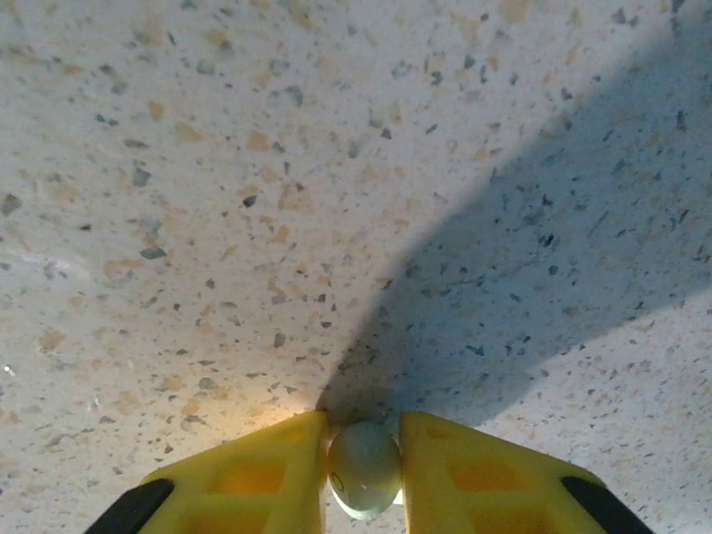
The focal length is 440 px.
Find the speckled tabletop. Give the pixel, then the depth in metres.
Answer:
[278, 223], 0.067 metres

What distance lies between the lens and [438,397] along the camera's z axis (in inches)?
3.83

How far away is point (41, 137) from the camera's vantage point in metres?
0.05

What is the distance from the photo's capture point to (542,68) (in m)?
0.07

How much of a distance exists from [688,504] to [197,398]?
18.7cm

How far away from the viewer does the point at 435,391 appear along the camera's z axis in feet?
0.32

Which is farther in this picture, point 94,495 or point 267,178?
point 94,495

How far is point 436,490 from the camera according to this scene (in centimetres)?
6.0

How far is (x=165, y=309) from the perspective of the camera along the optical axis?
0.07 metres

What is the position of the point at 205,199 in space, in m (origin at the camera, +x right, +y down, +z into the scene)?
(-0.022, -0.010, 0.063)

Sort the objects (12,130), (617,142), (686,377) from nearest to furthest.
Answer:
1. (12,130)
2. (617,142)
3. (686,377)

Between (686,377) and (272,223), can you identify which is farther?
(686,377)

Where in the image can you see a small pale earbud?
(364, 467)

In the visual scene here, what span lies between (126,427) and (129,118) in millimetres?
57

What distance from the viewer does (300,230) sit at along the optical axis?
0.07 metres

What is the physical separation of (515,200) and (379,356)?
39 millimetres

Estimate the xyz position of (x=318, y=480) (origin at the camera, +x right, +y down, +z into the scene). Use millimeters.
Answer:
(-6, 35, 72)

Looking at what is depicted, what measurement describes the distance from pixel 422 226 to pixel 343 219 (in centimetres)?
1.4

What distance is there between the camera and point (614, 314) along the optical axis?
98 millimetres
